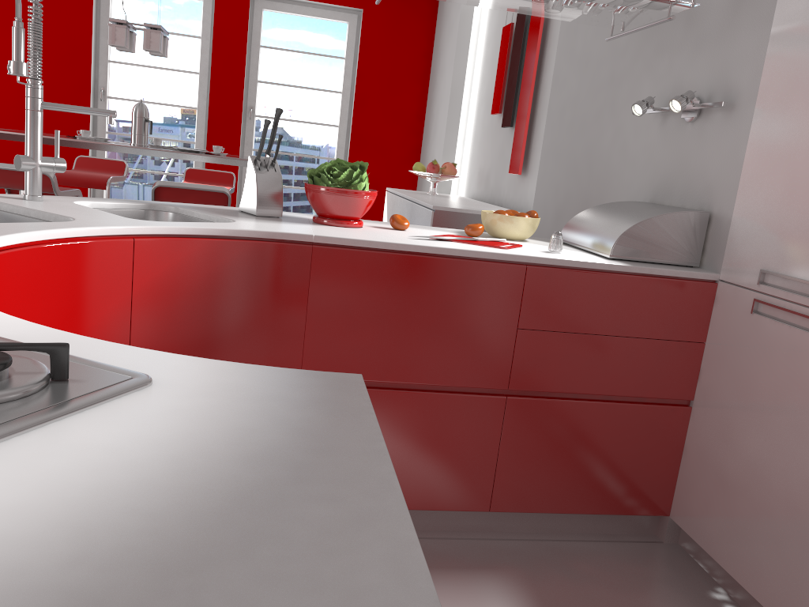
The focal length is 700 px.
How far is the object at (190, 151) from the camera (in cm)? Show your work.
Edge pixels: (175, 149), (211, 151)
Real size ≈ 22.1 cm
Apparent size = √((211 - 175)² + (151 - 149)²) = 36 px
Depth = focal length · real size / apparent size = 700 · 22.1 / 36 = 429.7 cm
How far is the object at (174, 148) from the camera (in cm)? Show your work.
Edge pixels: (155, 146), (194, 148)
Real size ≈ 25.3 cm
Apparent size = √((194 - 155)² + (148 - 146)²) = 39 px
Depth = focal length · real size / apparent size = 700 · 25.3 / 39 = 454.1 cm
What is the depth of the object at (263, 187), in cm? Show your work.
Edge pixels: (252, 157), (252, 214)
Real size ≈ 18.0 cm
Apparent size = 214 - 157 = 57 px
Depth = focal length · real size / apparent size = 700 · 18.0 / 57 = 221.1 cm
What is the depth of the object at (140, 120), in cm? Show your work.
Edge pixels: (142, 100), (140, 146)
Real size ≈ 29.6 cm
Apparent size = √((142 - 140)² + (146 - 100)²) = 46 px
Depth = focal length · real size / apparent size = 700 · 29.6 / 46 = 450.4 cm
